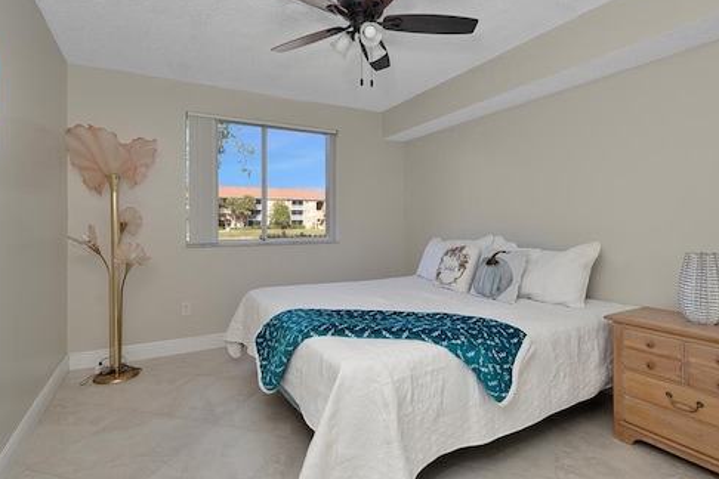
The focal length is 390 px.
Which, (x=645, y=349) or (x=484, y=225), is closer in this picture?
(x=645, y=349)

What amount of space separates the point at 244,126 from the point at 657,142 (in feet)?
11.3

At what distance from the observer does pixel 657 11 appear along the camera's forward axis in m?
2.01

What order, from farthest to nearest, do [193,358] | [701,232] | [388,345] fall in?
[193,358]
[701,232]
[388,345]

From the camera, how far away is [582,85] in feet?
9.15

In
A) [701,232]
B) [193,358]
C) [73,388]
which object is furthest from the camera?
[193,358]

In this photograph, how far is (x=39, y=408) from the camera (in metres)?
2.40

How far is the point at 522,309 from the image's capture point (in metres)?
2.41

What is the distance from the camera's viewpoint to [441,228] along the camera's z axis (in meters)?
4.19

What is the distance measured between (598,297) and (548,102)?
61.2 inches

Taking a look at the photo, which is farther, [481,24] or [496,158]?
[496,158]

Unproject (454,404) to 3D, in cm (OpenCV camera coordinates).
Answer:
(43, 75, 177)

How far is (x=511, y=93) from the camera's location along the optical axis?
2948mm

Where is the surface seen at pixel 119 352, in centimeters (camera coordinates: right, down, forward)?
(-187, 87, 306)

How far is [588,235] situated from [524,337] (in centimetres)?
129

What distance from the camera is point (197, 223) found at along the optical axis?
365 cm

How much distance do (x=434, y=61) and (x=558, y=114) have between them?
3.49ft

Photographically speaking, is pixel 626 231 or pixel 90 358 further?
pixel 90 358

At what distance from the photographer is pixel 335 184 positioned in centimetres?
431

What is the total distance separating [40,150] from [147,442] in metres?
1.89

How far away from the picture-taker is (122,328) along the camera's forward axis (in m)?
3.24

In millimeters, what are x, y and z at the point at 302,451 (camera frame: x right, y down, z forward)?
(-298, 1115, 2071)

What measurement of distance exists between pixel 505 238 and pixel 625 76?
1493mm
